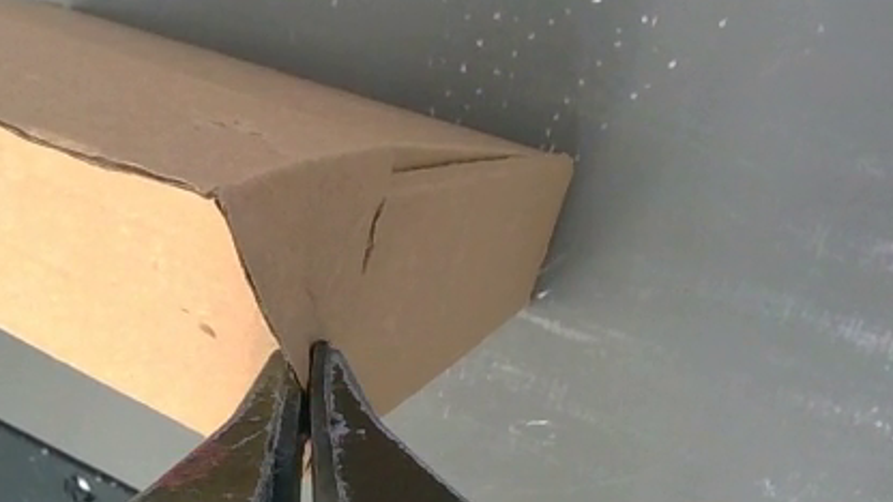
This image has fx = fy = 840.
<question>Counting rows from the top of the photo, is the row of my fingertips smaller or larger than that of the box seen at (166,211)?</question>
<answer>Larger.</answer>
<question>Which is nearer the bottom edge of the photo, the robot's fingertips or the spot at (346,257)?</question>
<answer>The robot's fingertips.</answer>
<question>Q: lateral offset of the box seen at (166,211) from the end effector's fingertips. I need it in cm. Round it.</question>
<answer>Left: 3 cm.</answer>
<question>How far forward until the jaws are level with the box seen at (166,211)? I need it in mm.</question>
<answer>25 mm.</answer>
